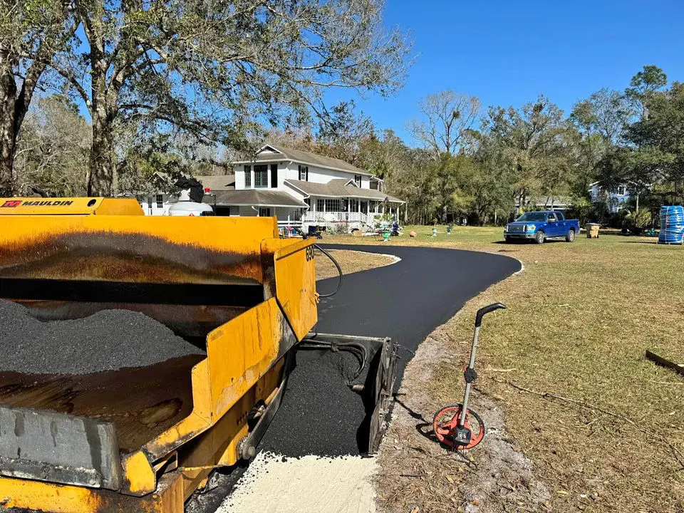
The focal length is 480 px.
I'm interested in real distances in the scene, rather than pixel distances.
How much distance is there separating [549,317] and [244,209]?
28691 mm

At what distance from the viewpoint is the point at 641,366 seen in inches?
201

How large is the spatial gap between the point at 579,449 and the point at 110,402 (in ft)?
10.5

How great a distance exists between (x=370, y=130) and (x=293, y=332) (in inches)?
383

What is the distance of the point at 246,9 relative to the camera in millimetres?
9844

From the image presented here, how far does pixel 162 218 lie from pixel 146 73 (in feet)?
29.9

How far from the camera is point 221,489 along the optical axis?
3039mm

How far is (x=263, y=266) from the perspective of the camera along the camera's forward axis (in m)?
3.53

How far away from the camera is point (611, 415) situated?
3.97m

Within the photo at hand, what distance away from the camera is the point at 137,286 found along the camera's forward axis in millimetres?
4141

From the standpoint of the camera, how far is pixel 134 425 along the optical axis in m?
2.63

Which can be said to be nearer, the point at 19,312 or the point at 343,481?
the point at 343,481

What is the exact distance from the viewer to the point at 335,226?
34.0 meters

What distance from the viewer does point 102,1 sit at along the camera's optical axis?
345 inches

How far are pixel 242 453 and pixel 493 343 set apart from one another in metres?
4.11

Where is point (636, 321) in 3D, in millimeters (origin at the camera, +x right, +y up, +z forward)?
(4311, -954, 7047)

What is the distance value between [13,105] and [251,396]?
1133cm

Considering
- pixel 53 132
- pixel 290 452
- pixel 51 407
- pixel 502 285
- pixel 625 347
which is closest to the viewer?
pixel 51 407

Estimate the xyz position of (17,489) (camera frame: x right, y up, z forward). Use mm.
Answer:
(-1410, -1014, 2092)

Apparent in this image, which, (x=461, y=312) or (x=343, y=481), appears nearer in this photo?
(x=343, y=481)

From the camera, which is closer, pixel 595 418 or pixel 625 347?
pixel 595 418

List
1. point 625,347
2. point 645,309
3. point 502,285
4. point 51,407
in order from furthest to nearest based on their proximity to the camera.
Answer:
point 502,285
point 645,309
point 625,347
point 51,407

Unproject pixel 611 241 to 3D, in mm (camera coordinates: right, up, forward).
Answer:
(14603, 829, 26078)
